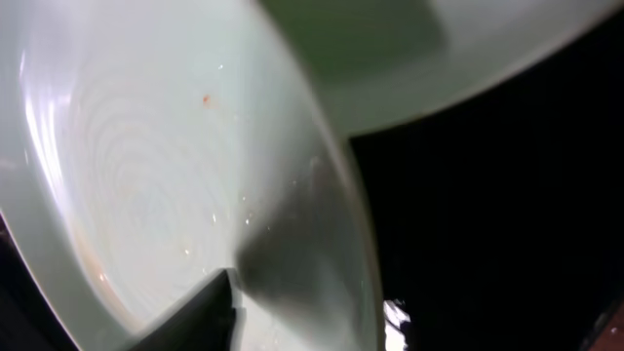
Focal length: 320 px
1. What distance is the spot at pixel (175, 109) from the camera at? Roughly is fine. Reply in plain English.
109 mm from the camera.
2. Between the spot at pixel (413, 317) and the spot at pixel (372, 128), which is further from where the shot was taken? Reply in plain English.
The spot at pixel (372, 128), by depth.
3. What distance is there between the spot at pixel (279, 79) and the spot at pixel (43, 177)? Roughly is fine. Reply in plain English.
144 mm
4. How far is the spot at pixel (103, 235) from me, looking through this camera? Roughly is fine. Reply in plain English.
Around 150 mm.
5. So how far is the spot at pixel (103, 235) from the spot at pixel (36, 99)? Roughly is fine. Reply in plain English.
69 mm
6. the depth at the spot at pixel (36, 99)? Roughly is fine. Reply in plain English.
That's 144 mm.
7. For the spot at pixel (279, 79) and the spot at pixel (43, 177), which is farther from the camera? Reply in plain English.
The spot at pixel (43, 177) lies farther out.
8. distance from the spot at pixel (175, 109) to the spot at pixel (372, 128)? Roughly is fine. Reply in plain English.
Just about 68 mm.
